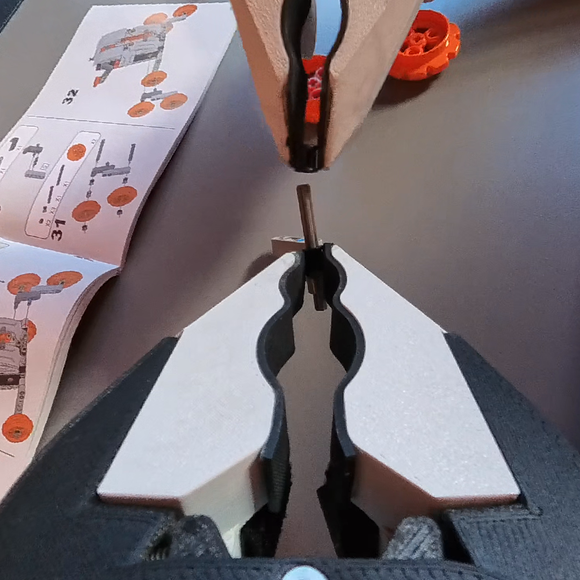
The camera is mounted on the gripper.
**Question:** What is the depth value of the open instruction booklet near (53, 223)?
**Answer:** 24.4 centimeters

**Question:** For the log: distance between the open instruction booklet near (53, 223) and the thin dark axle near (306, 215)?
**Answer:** 16.7 centimeters

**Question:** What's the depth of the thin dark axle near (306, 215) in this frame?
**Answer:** 14.4 centimeters

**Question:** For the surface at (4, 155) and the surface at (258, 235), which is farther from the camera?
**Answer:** the surface at (4, 155)

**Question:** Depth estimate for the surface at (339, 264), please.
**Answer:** 12.0 centimeters

